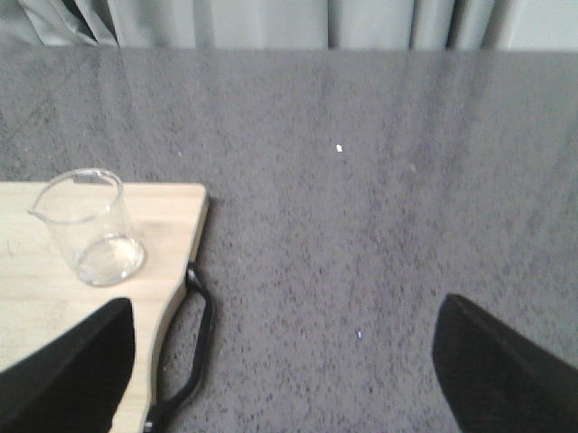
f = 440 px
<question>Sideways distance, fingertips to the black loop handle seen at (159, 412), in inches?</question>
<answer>left 2.6 inches</answer>
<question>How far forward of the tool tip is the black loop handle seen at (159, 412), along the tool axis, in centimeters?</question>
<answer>7.7 centimeters</answer>
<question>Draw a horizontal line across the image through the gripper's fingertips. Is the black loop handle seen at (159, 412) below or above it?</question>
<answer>below</answer>
